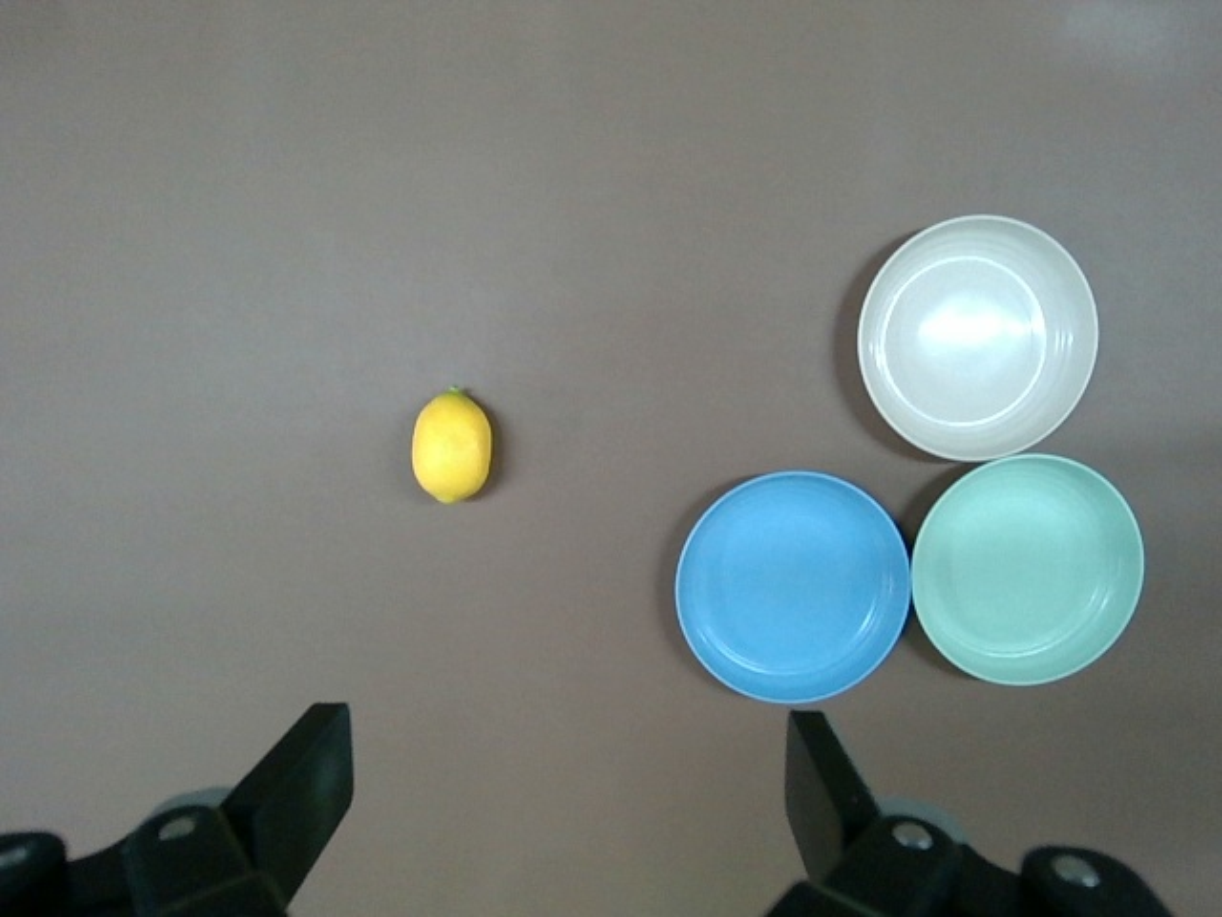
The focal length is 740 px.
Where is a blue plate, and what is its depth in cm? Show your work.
Pixel: (791, 583)
Endpoints: (676, 588), (909, 588)
Size in the image = 909 - 676 = 233 px
Real size ≈ 19.7 cm
Depth = focal length · real size / size in the image = 740 · 19.7 / 233 = 62.6 cm
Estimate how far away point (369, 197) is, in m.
0.611
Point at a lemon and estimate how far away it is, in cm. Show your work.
Pixel: (451, 438)
Endpoints: (452, 388), (452, 501)
Size in the image = 501 - 388 = 113 px
Real size ≈ 8.9 cm
Depth = focal length · real size / size in the image = 740 · 8.9 / 113 = 58.3 cm
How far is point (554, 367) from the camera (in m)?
0.625
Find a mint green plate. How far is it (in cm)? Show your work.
Pixel: (1028, 562)
Endpoints: (913, 570), (1142, 570)
Size in the image = 1142 - 913 = 229 px
Real size ≈ 19.3 cm
Depth = focal length · real size / size in the image = 740 · 19.3 / 229 = 62.4 cm
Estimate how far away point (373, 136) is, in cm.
60.6
